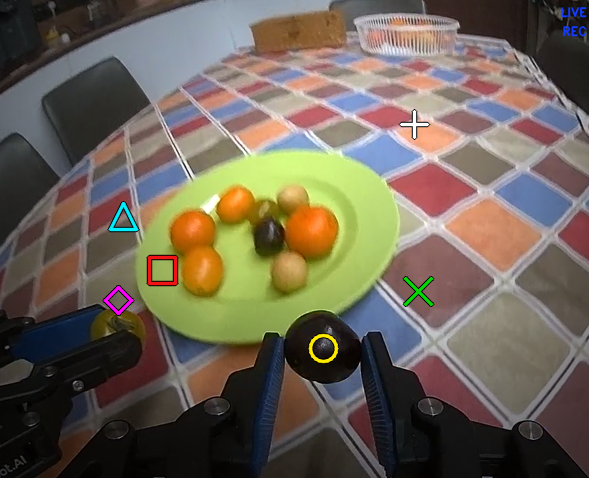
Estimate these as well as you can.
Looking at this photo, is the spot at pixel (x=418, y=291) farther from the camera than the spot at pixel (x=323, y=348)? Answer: Yes.
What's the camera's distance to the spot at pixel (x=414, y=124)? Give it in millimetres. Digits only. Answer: 395
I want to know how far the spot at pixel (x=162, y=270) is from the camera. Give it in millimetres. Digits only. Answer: 259
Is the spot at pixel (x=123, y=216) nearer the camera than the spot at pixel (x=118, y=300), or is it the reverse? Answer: spot at pixel (x=118, y=300)
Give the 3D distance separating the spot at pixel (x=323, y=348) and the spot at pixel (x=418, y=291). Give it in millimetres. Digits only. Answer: 129
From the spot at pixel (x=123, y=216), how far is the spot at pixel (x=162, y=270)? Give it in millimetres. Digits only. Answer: 149
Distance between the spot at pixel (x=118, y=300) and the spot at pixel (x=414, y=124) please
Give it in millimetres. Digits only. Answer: 384
